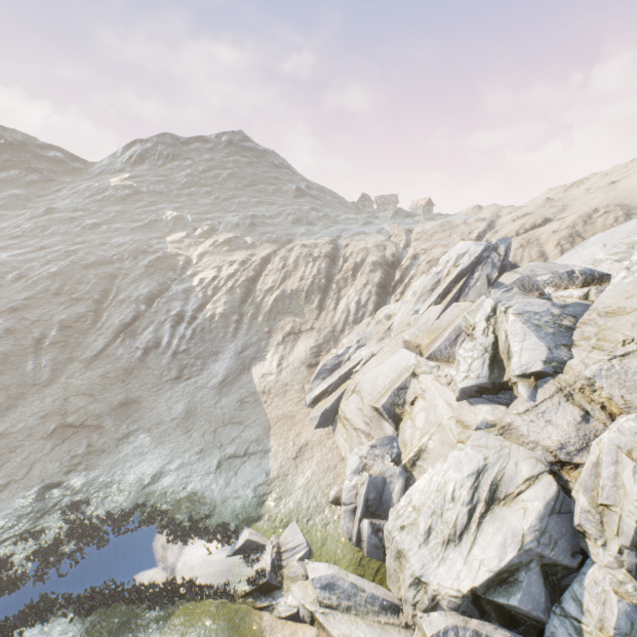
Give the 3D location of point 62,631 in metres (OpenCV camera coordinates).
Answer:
(-9.16, 11.18, 11.64)

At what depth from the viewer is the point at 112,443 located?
881 inches

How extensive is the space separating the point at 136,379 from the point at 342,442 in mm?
19074

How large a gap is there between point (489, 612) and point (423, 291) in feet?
60.2

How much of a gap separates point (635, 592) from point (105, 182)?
10095cm

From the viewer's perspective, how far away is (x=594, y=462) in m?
9.59

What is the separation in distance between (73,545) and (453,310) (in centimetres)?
2364

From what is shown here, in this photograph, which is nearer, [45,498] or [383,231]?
[45,498]

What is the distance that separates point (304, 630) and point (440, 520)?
588 cm

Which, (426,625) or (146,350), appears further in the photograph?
(146,350)

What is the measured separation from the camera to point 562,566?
30.5ft

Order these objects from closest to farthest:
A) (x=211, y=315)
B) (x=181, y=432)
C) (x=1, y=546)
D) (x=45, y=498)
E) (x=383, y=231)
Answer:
1. (x=1, y=546)
2. (x=45, y=498)
3. (x=181, y=432)
4. (x=211, y=315)
5. (x=383, y=231)

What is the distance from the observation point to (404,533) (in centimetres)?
1185

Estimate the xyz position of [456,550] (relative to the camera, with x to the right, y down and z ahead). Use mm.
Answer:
(4419, 7405, 10409)

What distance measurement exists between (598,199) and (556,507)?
4141 cm

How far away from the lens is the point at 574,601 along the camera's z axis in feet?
27.9

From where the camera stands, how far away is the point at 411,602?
10.6 metres

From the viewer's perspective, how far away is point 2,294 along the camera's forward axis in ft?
120

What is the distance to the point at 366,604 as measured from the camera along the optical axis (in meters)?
11.4

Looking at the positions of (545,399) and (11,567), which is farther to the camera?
(11,567)

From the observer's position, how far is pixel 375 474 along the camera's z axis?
50.2 ft

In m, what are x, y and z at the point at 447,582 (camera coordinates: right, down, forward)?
(3.90, 7.95, 9.83)

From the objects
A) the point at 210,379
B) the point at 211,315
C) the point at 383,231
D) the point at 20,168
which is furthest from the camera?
the point at 20,168
